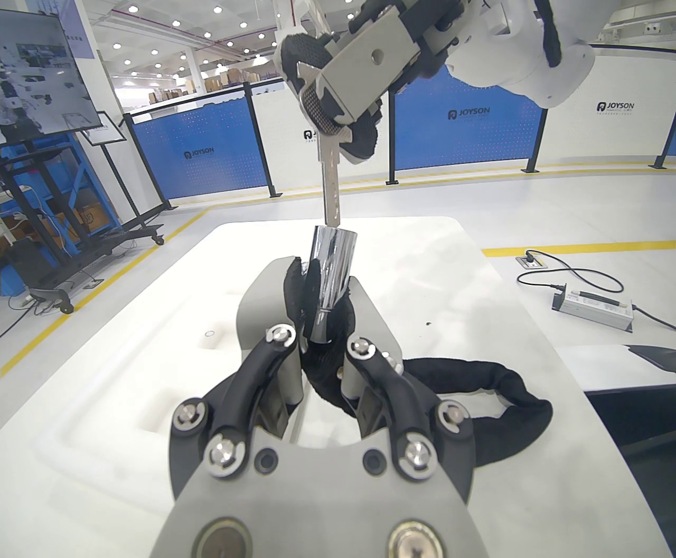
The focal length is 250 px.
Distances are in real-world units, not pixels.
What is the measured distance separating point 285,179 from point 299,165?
0.237 metres

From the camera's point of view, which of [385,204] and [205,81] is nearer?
[385,204]

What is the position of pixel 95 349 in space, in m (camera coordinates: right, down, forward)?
(-0.309, 0.089, 0.328)

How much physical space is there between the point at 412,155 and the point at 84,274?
334.4 centimetres

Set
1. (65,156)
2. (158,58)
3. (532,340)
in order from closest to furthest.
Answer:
(532,340) → (65,156) → (158,58)

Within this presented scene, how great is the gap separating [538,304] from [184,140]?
3.558m

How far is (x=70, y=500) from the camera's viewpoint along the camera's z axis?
0.175 metres

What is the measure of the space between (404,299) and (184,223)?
9.976 ft

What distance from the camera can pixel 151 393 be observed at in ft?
0.756

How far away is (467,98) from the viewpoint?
7.527 feet

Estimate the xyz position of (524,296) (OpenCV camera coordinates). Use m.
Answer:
(0.944, 0.061, 1.150)

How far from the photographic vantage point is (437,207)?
2158 millimetres

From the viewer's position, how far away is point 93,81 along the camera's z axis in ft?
7.893

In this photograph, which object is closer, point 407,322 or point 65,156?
point 407,322

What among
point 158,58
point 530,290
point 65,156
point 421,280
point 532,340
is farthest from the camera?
point 158,58

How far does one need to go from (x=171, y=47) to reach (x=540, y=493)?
614.3cm

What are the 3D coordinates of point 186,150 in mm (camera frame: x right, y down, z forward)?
(-1604, -1565, 2892)

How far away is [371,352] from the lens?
8.7 cm

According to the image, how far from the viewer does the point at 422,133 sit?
2538 millimetres

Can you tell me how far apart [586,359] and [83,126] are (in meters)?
3.051

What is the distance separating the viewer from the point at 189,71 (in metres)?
4.124

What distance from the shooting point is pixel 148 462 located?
0.176m

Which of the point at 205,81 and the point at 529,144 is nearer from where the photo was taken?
the point at 529,144
